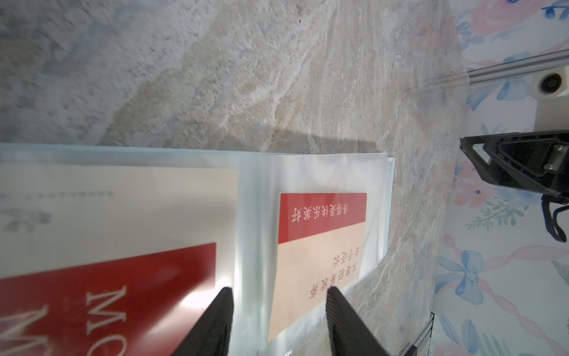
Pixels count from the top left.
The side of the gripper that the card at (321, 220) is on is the right.
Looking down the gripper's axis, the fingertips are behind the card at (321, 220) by 2.8 inches.
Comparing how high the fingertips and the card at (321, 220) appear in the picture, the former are lower.
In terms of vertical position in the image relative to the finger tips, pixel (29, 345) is further down.
